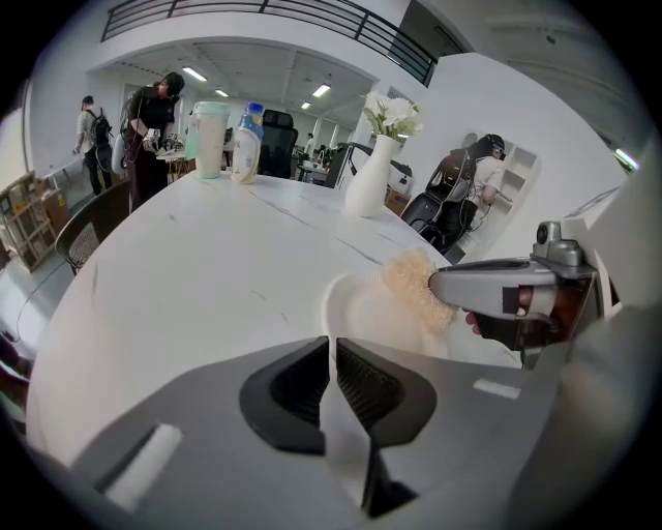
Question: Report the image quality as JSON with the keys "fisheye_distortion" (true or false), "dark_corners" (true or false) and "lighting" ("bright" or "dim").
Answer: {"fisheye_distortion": true, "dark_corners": true, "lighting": "bright"}

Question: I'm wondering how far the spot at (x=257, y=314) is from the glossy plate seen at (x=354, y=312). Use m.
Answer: 0.095

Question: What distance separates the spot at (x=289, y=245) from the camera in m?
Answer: 0.211

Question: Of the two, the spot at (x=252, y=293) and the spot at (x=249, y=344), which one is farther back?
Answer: spot at (x=252, y=293)

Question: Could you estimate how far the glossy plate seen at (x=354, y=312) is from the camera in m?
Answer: 0.157

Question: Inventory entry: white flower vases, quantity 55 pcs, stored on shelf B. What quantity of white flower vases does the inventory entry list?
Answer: The entry lists 55 pcs of white flower vases.

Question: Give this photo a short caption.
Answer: Gripper over a marble-look table

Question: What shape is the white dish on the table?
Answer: Round and shallow

